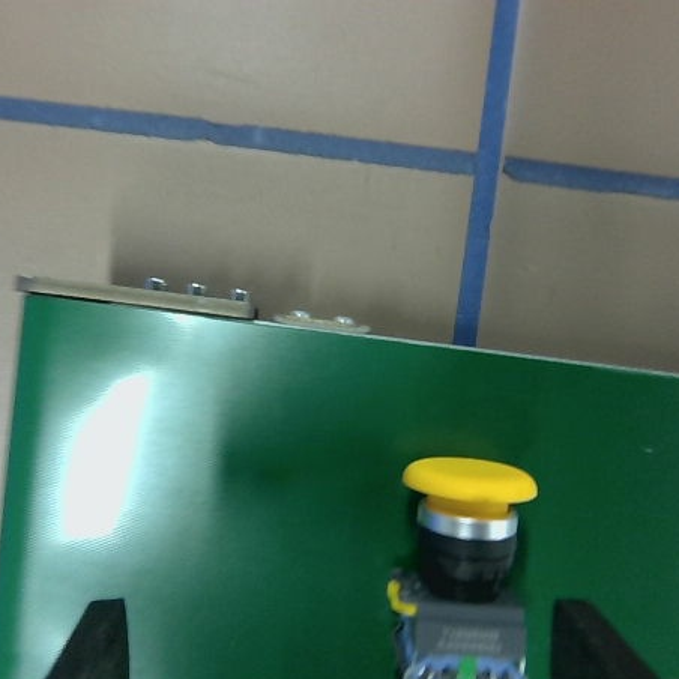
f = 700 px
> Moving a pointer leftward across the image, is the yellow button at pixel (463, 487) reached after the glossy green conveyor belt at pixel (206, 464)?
no
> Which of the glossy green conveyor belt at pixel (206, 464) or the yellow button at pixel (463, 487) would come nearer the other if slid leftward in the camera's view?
the yellow button
